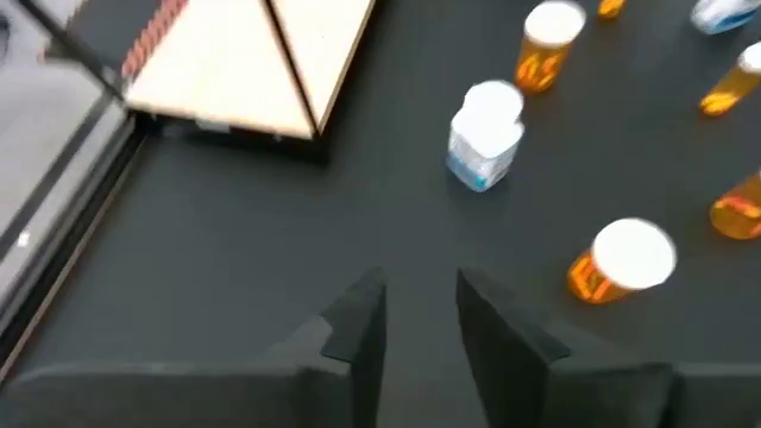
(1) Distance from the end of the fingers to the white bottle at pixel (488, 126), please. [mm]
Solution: about 198 mm
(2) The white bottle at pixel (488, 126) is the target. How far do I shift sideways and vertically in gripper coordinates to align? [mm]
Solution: right by 64 mm, up by 23 mm
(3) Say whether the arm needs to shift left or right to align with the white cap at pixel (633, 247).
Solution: right
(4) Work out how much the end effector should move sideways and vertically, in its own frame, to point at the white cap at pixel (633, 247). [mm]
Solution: right by 149 mm, down by 46 mm
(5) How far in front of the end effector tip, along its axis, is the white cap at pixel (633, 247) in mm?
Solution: about 127 mm
